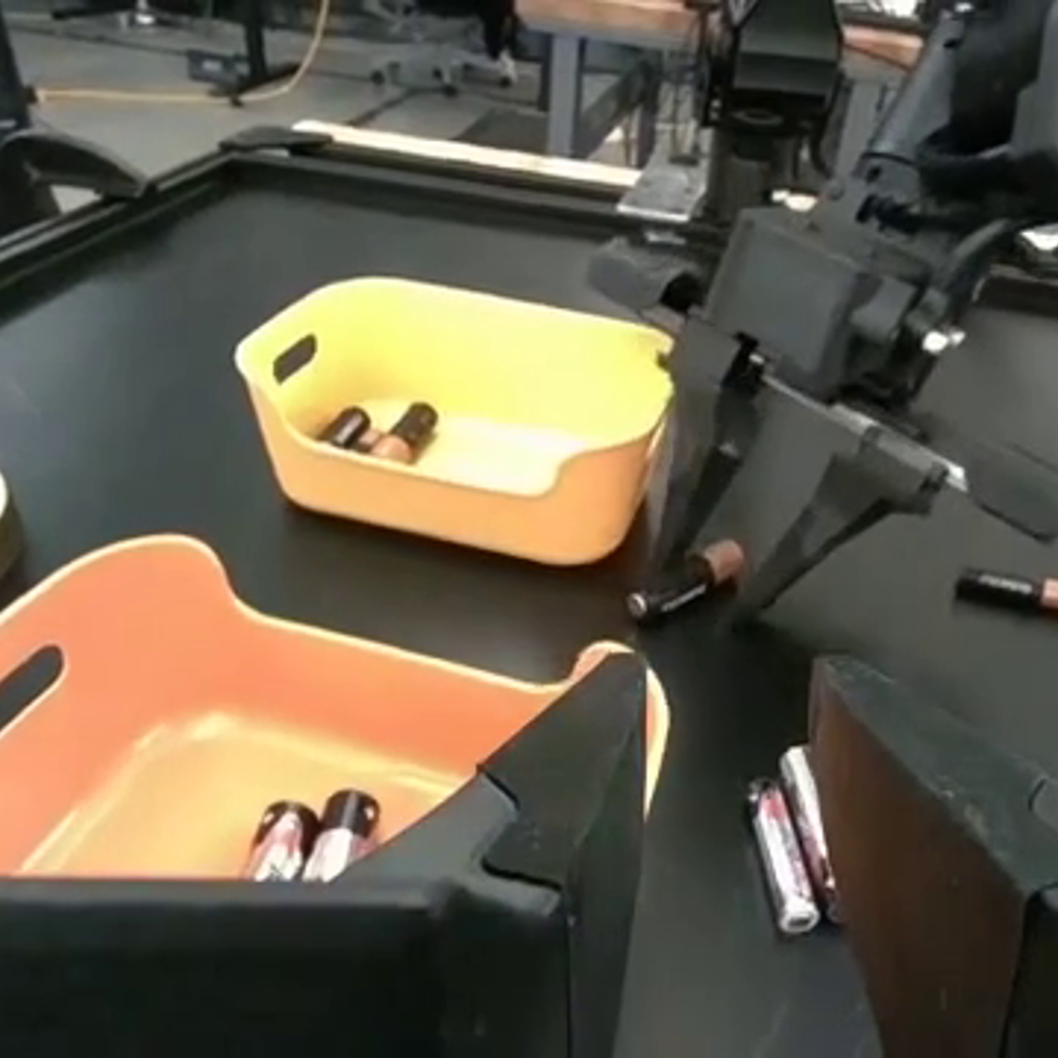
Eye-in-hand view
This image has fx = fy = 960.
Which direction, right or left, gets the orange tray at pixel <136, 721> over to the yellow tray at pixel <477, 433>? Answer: Right.
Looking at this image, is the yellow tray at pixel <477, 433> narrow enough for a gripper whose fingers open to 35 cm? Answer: Yes.
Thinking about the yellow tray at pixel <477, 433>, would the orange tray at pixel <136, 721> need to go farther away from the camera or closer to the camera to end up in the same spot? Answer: Farther.
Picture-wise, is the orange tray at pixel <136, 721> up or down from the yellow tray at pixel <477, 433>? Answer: Down.
